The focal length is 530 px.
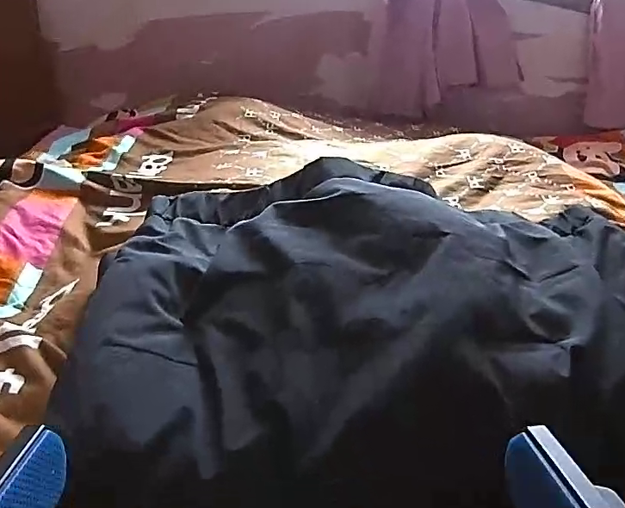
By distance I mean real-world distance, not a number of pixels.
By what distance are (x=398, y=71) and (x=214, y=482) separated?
1.386 meters

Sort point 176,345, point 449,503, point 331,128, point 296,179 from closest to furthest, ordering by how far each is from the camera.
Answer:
point 449,503 → point 176,345 → point 296,179 → point 331,128

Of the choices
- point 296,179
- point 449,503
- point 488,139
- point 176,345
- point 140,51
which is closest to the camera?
point 449,503

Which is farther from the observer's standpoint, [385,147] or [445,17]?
[445,17]

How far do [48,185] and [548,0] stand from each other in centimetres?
152.1

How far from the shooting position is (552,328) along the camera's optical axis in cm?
32.6

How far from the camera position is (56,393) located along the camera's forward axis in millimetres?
273

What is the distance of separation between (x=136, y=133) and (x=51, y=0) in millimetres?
743

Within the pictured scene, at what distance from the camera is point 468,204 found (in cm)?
81.7

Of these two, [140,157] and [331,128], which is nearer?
[140,157]

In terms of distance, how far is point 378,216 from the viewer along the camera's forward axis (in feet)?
1.230

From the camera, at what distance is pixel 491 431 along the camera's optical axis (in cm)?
27.2

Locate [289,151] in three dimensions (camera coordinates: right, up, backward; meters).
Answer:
(-0.039, 0.177, -0.907)

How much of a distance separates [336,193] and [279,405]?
177 mm

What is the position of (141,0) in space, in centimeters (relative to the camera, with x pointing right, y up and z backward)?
(-51.3, 78.4, -143.2)

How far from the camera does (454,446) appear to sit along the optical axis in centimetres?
27.0

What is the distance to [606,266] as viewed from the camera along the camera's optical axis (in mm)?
435

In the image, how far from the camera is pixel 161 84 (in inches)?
60.53

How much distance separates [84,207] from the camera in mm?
770

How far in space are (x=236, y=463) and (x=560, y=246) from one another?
1.019ft

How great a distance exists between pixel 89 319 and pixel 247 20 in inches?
54.07

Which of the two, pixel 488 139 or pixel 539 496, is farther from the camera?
pixel 488 139

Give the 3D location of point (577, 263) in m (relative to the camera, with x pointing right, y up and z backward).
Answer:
(0.210, -0.006, -0.383)
